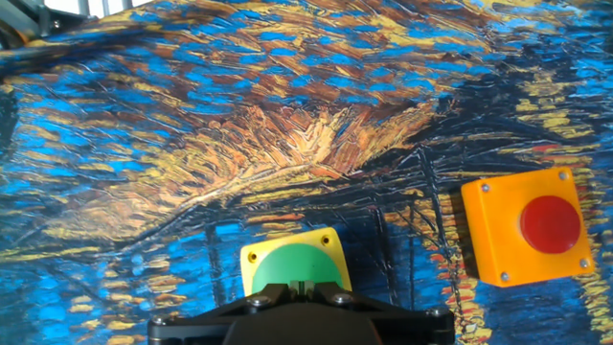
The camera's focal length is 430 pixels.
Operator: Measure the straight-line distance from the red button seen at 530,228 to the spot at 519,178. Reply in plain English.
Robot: The real-world distance between the red button seen at 530,228 and the spot at 519,178 is approximately 4.4 cm.
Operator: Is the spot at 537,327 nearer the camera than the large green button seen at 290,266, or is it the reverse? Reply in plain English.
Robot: Between the spot at 537,327 and the large green button seen at 290,266, the one closer to the camera is the large green button seen at 290,266.
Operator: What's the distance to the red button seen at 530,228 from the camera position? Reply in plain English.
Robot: Looking through the camera, the red button seen at 530,228 is about 29.0 cm away.
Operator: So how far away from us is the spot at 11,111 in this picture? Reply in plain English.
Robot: The distance from the camera to the spot at 11,111 is 38.4 cm.
